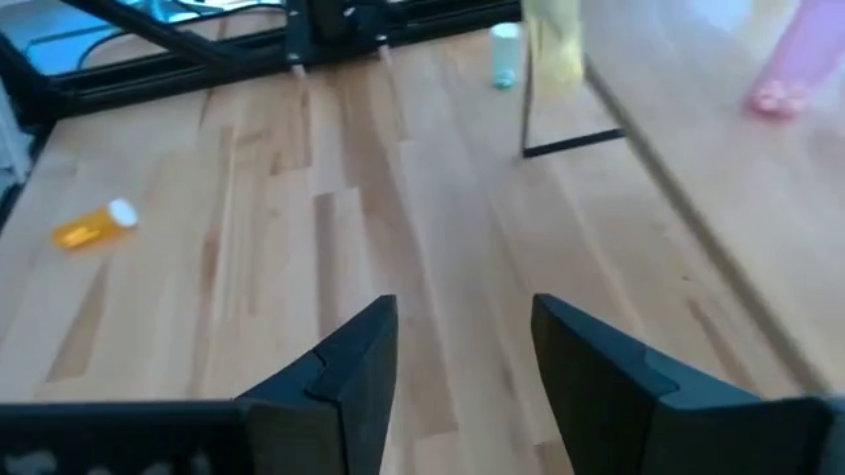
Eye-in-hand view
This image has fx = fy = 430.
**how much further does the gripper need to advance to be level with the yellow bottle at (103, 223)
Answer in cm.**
27.5 cm more.

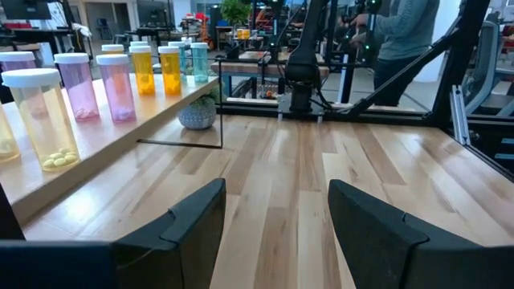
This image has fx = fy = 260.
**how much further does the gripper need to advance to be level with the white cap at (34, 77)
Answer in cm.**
6.4 cm more.

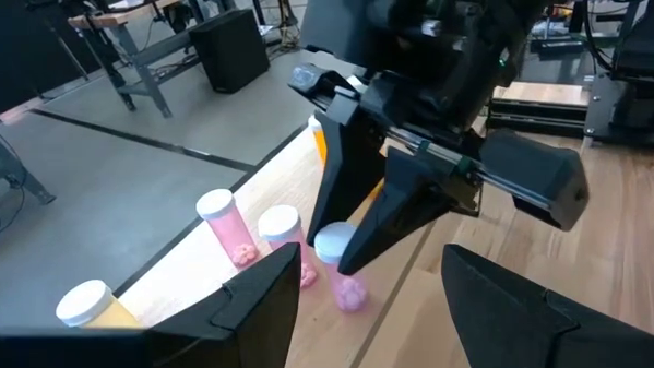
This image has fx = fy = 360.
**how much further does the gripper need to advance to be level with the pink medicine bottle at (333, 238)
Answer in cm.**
8.6 cm more.

